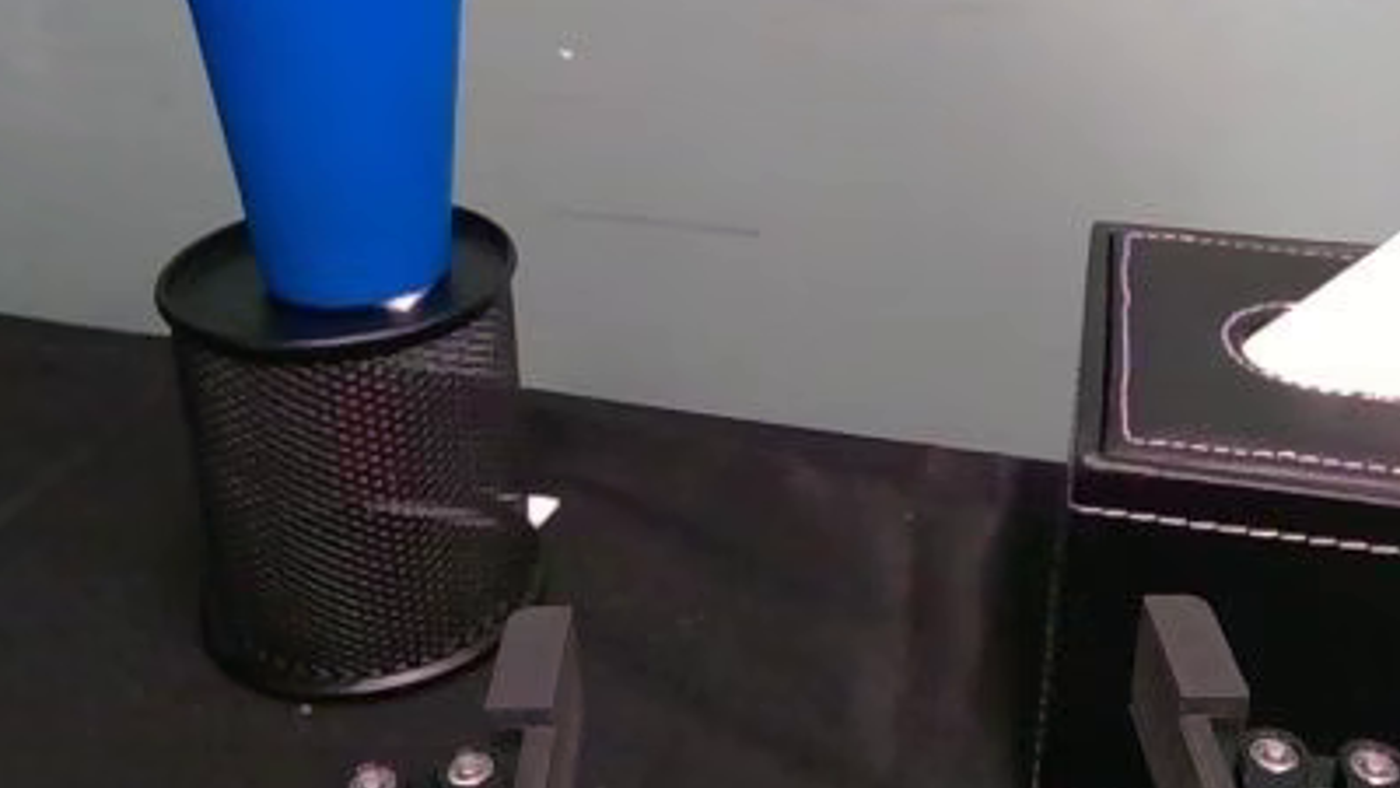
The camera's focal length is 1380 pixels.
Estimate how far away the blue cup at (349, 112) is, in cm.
28.8
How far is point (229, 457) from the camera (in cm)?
30.7
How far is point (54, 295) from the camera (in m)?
0.893
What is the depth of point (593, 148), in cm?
74.2
